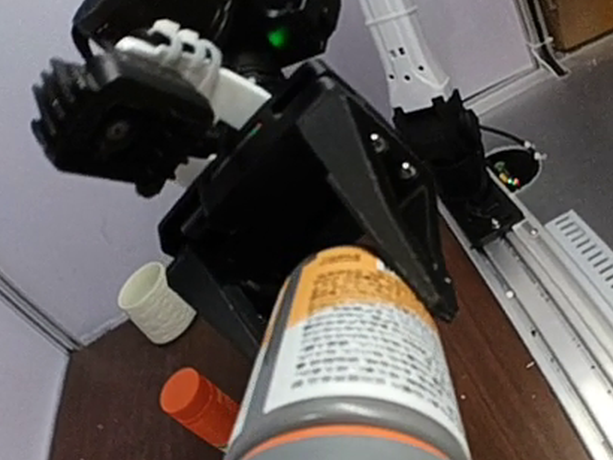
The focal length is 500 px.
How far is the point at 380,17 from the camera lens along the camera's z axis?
48.2cm

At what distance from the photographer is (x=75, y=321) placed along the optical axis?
91.8cm

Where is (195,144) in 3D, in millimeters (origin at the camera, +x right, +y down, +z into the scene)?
(-36, -28, 159)

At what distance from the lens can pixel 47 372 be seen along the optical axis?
835 mm

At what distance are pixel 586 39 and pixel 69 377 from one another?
3.536 feet

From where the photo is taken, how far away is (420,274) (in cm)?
14.2

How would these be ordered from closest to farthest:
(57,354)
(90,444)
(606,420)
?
1. (606,420)
2. (90,444)
3. (57,354)

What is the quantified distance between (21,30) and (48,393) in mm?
617

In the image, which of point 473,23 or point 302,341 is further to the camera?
point 473,23

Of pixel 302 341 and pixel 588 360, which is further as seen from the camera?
pixel 588 360

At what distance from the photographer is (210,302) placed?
18.1 centimetres

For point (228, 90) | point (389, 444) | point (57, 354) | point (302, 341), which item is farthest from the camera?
point (57, 354)

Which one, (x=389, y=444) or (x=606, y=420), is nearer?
(x=389, y=444)

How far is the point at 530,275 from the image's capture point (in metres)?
0.48

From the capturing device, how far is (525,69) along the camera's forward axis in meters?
0.74

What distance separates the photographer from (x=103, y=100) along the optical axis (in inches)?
4.91

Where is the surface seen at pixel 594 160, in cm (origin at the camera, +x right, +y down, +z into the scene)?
(34.9, -9.0, 54.2)

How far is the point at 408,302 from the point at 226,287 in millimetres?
75

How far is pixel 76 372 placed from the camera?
81.5cm

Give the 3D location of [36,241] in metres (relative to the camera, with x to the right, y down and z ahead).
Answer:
(-0.481, 0.014, 0.812)

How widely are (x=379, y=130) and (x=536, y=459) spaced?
12.59 inches

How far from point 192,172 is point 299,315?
0.320ft

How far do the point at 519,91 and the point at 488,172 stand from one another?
231mm
